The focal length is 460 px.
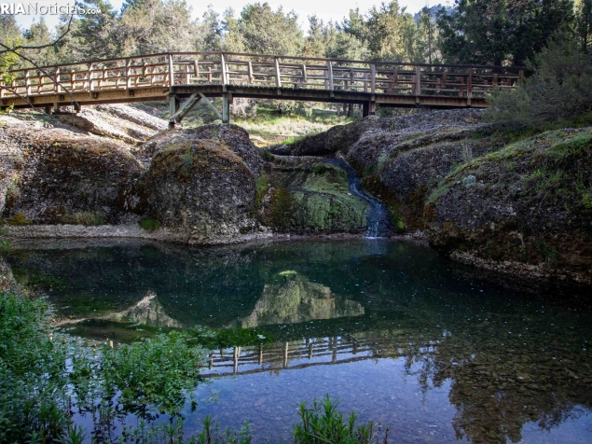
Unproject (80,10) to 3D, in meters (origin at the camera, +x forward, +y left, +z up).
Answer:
(4.51, 2.10, 2.06)

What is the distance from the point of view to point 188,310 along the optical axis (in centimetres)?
903

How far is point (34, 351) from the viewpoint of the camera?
19.0 feet

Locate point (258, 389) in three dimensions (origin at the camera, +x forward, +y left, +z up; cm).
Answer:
(574, 47, -209)

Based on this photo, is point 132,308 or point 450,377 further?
point 132,308

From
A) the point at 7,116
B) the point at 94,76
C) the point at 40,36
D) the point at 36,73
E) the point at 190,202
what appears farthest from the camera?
the point at 40,36

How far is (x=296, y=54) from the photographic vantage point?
1819 inches

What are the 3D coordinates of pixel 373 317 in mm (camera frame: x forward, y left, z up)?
(8629, -1468, -1811)

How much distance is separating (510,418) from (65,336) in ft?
20.6

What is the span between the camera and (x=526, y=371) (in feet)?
20.1

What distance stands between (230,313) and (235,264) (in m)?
3.96

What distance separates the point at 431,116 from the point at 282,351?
1839 cm

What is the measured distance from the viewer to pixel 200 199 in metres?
15.3

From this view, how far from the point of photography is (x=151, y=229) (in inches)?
630

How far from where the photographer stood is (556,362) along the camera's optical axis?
641 cm

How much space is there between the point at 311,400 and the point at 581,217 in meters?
8.13

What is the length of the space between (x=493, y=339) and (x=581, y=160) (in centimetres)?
595

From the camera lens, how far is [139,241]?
15586 millimetres

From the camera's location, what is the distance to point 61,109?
2887cm

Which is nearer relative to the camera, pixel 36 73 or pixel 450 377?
pixel 450 377

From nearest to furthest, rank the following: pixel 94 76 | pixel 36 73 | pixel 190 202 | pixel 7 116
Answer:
1. pixel 190 202
2. pixel 7 116
3. pixel 36 73
4. pixel 94 76

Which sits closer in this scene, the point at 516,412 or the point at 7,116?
the point at 516,412

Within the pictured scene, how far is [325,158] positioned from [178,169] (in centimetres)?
940
